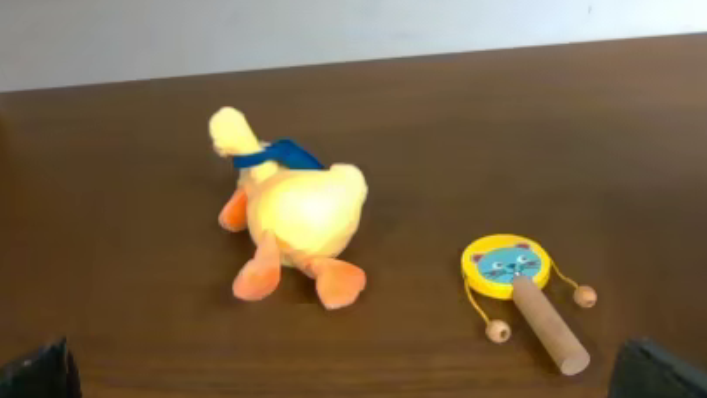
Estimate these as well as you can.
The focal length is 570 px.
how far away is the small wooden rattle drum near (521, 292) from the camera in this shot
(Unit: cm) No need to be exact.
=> 31
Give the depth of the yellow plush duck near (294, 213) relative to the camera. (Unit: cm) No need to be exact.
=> 33
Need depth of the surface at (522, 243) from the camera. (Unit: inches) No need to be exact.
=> 13
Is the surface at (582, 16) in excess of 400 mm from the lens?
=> Yes
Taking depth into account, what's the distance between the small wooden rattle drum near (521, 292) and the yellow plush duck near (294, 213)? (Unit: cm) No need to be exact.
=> 13
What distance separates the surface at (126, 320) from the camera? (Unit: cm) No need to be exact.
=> 35
